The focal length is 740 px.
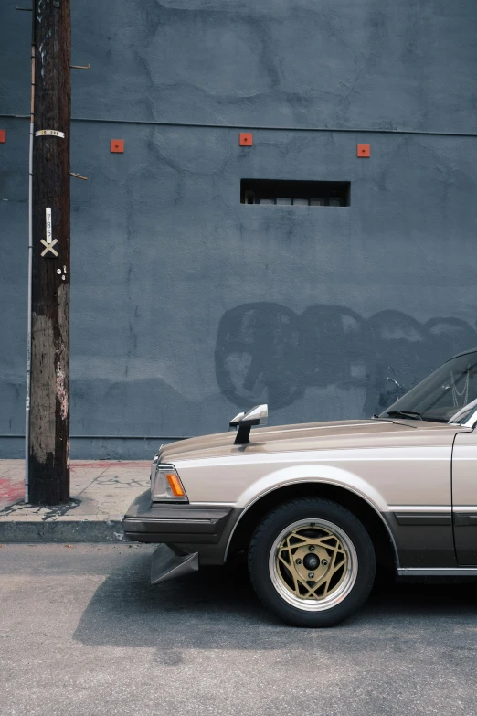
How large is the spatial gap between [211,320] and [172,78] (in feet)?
11.3

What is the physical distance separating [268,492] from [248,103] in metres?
7.56

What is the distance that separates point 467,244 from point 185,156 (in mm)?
4157

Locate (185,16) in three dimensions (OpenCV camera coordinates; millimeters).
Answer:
(-738, -4786, 10352)

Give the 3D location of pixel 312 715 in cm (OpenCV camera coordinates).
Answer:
(31, 147, 304)

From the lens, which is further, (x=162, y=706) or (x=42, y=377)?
(x=42, y=377)

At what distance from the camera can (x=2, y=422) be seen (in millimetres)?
10055

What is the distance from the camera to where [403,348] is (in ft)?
33.7

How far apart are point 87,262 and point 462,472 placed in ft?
23.7

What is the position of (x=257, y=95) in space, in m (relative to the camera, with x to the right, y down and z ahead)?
(0.26, -3.69, 10.37)

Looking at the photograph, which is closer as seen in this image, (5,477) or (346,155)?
(5,477)

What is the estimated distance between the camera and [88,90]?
33.7ft

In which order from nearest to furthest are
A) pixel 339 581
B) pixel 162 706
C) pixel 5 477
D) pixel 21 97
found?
pixel 162 706, pixel 339 581, pixel 5 477, pixel 21 97

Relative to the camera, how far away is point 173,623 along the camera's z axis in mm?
4254

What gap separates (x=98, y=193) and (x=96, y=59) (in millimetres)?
1869

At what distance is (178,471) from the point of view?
425 centimetres

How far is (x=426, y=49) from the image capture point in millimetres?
10469

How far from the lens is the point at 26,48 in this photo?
10234 mm

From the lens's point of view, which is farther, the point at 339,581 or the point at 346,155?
the point at 346,155

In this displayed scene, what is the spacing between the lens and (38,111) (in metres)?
7.14

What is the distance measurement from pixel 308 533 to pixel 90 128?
782cm

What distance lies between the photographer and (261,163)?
10359 millimetres

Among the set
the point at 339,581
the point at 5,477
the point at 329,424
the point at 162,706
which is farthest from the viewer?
the point at 5,477
